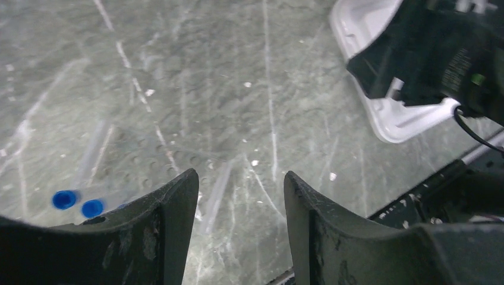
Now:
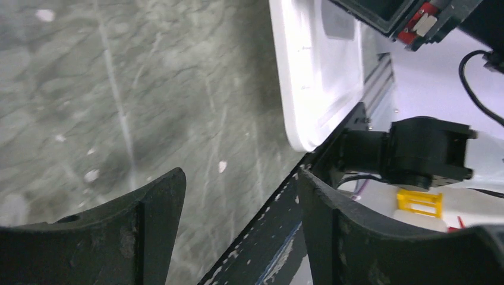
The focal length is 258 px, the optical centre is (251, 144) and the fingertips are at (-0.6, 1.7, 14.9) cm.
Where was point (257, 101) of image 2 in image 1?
[364, 134]
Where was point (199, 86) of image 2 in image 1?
[320, 121]
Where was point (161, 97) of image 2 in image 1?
[295, 125]
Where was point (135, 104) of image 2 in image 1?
[280, 128]
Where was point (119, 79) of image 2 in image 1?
[274, 113]
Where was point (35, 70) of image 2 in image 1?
[240, 108]
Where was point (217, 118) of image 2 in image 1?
[331, 142]
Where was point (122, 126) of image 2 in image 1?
[272, 139]
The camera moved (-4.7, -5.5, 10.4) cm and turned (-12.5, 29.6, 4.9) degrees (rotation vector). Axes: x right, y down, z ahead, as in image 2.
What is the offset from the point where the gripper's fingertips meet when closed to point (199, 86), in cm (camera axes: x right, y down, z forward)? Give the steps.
In image 1: (320, 121)
Lens distortion: small
With the camera's turn undone = (320, 121) rotated by (12.5, -29.6, -4.9) degrees = (178, 61)
Disparity in y = 61 - 86 = -25 px
Pixels from centre = 61 - 144 = -83 px
Depth = (focal length * move down - pixels from centre * move ahead) / disparity = (258 * (-5.5) - (-83) * 10.4) / (-25) = (-1419 - (-863.2)) / (-25) = -555.8 / (-25) = 22.2 cm
Right of the camera = (x - centre x) * depth / focal length = (199 - 251) * 22.2 / 258 = -4.5 cm
Down from the camera = (y - centre y) * depth / focal length = (86 - 144) * 22.2 / 258 = -5.0 cm
From the fingertips = (right, down, depth) - fingertips = (-4.5, -5.0, 22.2) - (-0.6, 1.7, 14.9) = (-3.9, -6.7, 7.3) cm
Between the fingers? no
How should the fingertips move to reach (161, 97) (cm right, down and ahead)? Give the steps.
In image 1: (295, 125)
Lens distortion: small
With the camera's turn undone = (295, 125) rotated by (12.5, -29.6, -4.9) degrees = (151, 65)
Disparity in y = 65 - 97 = -32 px
Pixels from centre = 65 - 144 = -79 px
Depth = (focal length * move down - pixels from centre * move ahead) / disparity = (258 * (-5.5) - (-79) * 10.4) / (-32) = (-1419 - (-821.6)) / (-32) = -597.4 / (-32) = 18.7 cm
Right of the camera = (x - centre x) * depth / focal length = (161 - 251) * 18.7 / 258 = -6.5 cm
Down from the camera = (y - centre y) * depth / focal length = (97 - 144) * 18.7 / 258 = -3.4 cm
From the fingertips = (right, down, depth) - fingertips = (-6.5, -3.4, 18.7) - (-0.6, 1.7, 14.9) = (-5.9, -5.1, 3.8) cm
Between the fingers? no
